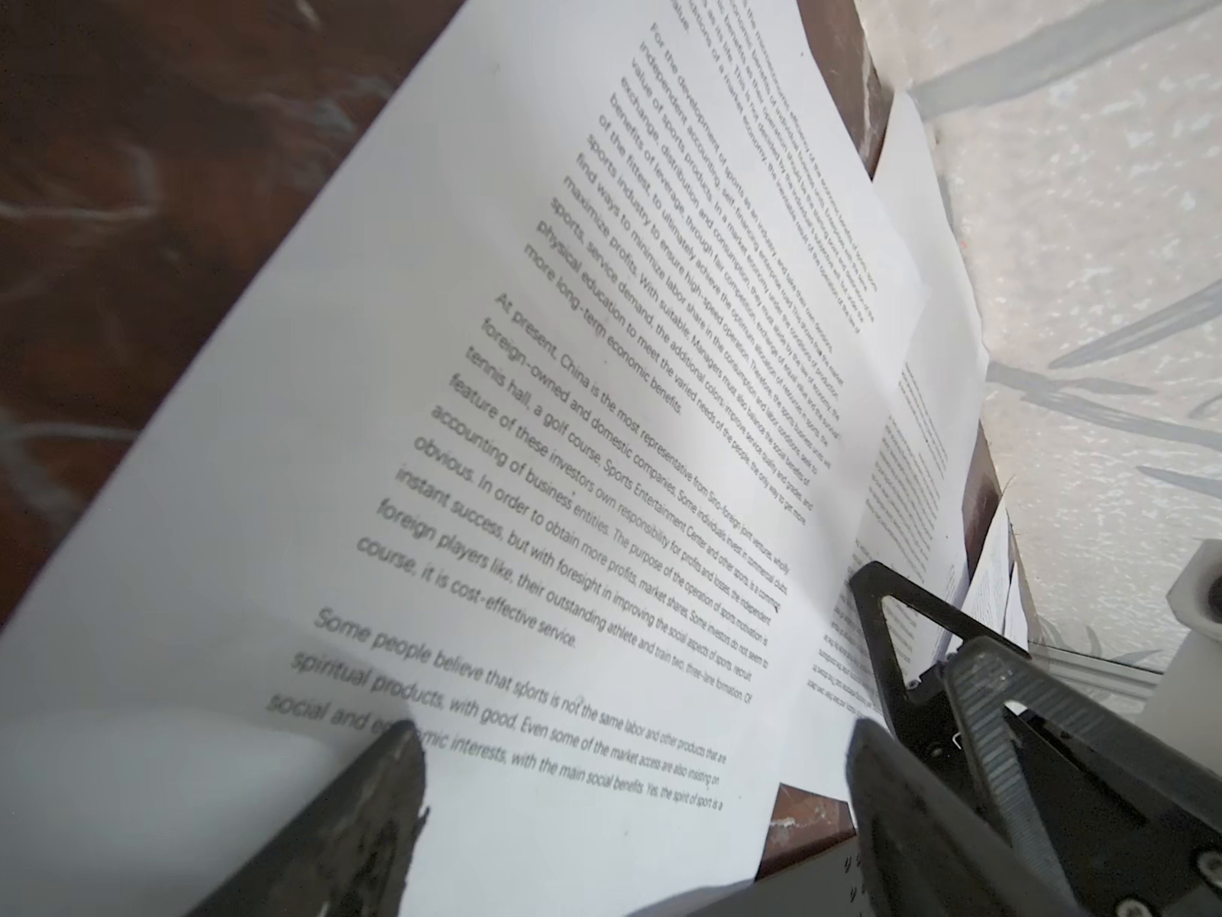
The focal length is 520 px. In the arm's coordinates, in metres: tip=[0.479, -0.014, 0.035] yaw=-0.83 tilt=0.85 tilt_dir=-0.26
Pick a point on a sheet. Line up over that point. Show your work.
Sheet: at (910, 533)
Where the gripper would land: (526, 688)
Error right in the picture ≈ 0.252 m
Error up in the picture ≈ 0.000 m
Picture right, in the arm's axes = (cos(yaw), sin(yaw)) = (cos(-0.83), sin(-0.83)) = (0.675, -0.738)
Picture up, in the arm's axes = (-sin(yaw), cos(yaw)) = (0.738, 0.675)
Move = error right · picture right + error up · picture up = 0.252 · (0.675, -0.738) + 0.000 · (0.738, 0.675) = (0.170, -0.186) m
New position = tip + move = (0.479, -0.014) + (0.170, -0.186) = (0.649, -0.200) m
Distance to move = √(0.170² + (-0.186)²) = 0.252 m
Lined up before moving (within 0.02 m)? 0.252 ≥ 0.02, so no
